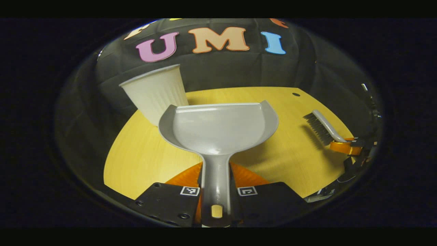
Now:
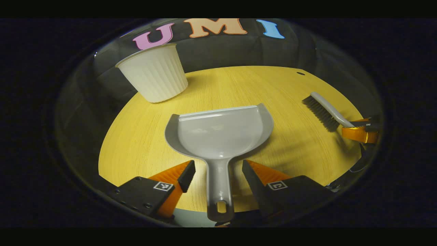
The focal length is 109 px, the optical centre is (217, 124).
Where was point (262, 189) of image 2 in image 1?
on the gripper
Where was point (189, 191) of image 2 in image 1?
hidden
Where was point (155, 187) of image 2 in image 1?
on the gripper
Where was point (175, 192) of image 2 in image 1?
on the gripper
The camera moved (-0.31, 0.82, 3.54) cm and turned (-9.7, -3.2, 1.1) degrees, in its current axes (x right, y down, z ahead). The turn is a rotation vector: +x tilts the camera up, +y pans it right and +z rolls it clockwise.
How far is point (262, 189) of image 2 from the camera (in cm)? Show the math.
In image 1: it moves with the camera, so can't triangulate
Depth: about 7.3 cm
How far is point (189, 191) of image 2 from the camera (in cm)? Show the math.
In image 1: hidden, so can't triangulate
Depth: about 13.4 cm
